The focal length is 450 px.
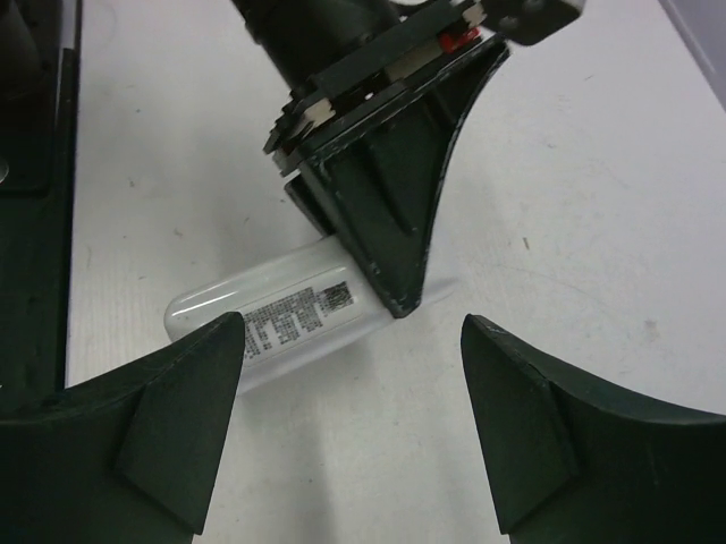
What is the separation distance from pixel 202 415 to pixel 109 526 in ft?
0.125

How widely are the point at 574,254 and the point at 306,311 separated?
0.297 m

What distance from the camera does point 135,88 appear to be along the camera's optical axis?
1.157 ft

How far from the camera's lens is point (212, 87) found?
0.371 m

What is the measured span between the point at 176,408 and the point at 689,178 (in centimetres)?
56.0

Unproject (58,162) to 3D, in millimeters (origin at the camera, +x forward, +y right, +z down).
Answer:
(308, -211, -75)

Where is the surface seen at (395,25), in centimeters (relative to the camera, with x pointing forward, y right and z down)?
(17.7, 1.4, -9.8)

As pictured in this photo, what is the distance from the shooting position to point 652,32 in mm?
575

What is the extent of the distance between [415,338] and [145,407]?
0.256m

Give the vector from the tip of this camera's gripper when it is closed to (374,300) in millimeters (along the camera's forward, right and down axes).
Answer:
(44, 9, -6)

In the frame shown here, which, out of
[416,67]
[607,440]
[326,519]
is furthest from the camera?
[326,519]

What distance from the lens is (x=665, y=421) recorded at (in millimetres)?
60

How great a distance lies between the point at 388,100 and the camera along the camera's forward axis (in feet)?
0.542

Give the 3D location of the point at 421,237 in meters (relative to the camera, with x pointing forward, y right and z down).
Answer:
(0.190, 0.026, -0.014)

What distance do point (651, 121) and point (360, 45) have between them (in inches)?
18.58

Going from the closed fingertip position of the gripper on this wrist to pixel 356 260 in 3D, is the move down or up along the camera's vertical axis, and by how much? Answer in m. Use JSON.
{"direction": "up", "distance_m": 0.023}

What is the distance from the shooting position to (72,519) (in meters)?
0.064

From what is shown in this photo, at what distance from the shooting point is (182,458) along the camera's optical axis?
98 millimetres

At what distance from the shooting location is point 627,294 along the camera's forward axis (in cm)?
38.9

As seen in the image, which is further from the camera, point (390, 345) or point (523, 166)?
point (523, 166)

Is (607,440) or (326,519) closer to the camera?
(607,440)

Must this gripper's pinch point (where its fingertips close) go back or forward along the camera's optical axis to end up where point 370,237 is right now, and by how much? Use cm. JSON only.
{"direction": "forward", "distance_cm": 3.0}

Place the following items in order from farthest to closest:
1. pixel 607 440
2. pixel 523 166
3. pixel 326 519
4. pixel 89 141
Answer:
1. pixel 523 166
2. pixel 89 141
3. pixel 326 519
4. pixel 607 440

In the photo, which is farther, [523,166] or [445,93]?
[523,166]

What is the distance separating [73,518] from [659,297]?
45.4 cm

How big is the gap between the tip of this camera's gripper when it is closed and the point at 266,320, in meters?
0.049

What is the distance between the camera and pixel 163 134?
34.2 cm
